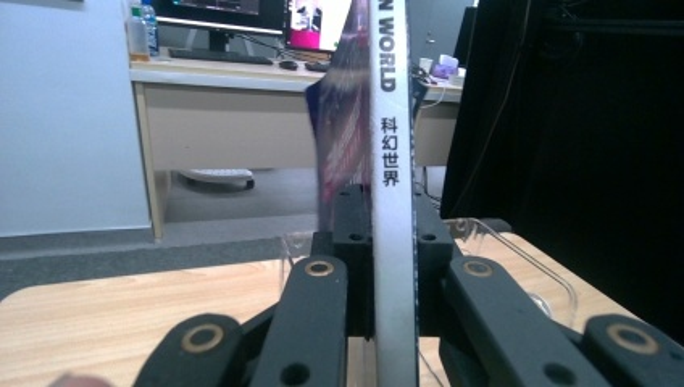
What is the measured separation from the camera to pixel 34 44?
110.3cm

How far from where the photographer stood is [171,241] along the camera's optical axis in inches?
60.38

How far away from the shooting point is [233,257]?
148.5 centimetres

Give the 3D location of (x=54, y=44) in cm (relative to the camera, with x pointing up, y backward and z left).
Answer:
(48.2, -111.9, 92.8)

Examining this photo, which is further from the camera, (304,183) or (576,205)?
(304,183)

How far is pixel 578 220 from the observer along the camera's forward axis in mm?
1391

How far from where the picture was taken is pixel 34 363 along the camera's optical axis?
335 millimetres

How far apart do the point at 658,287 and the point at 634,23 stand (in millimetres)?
850

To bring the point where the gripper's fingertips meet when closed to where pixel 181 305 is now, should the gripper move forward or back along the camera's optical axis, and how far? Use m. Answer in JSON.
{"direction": "forward", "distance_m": 0.310}

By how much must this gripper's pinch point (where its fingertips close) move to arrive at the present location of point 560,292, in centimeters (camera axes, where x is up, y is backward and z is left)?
(-8.6, -21.5, -19.7)

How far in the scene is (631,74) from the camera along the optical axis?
3.801ft

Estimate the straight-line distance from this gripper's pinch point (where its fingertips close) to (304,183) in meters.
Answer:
2.111

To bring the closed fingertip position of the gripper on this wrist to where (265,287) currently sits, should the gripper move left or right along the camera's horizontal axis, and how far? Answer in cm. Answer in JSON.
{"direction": "left", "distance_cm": 11.3}

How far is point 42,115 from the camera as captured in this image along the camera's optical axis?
1.191 meters

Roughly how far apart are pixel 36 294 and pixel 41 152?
112.4 cm

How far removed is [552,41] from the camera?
1.318 meters

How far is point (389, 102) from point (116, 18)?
1.425 meters

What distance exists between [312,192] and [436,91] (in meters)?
0.904

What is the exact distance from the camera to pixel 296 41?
173.2 cm

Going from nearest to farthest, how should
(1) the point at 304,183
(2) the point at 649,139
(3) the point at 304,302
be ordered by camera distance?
(3) the point at 304,302 < (2) the point at 649,139 < (1) the point at 304,183

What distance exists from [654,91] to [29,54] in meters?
1.991

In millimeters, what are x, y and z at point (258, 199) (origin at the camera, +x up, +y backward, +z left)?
(-30, -1957, 466)

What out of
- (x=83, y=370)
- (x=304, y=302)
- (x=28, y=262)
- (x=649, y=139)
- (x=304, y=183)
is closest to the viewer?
(x=304, y=302)

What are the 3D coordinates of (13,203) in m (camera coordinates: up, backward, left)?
(-0.038, -1.286, 1.216)

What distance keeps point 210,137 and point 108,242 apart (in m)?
0.618

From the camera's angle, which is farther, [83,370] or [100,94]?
[100,94]

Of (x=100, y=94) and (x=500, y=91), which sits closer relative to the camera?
(x=100, y=94)
